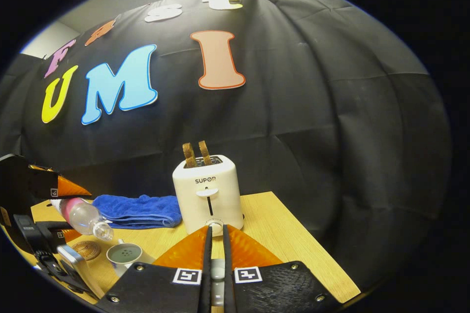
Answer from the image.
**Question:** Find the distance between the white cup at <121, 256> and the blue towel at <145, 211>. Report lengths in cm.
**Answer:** about 21.8 cm

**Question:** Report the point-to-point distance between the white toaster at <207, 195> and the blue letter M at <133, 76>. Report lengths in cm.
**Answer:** about 52.2 cm

